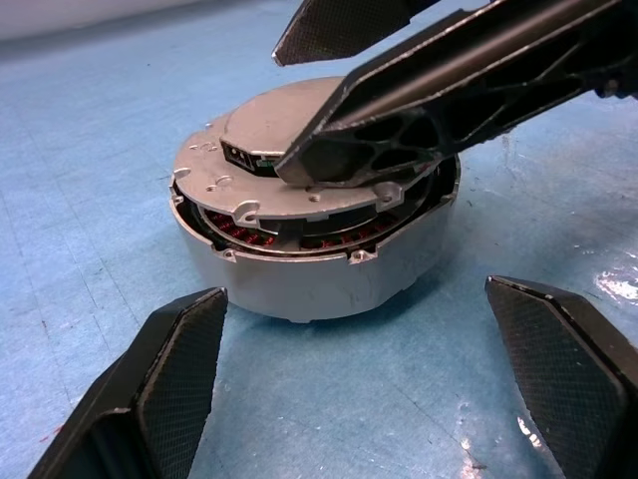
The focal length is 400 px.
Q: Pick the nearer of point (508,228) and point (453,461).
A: point (453,461)
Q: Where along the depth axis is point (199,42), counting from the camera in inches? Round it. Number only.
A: 14
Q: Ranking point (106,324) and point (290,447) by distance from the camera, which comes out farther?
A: point (106,324)
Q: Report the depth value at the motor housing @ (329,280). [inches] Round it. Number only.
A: 4
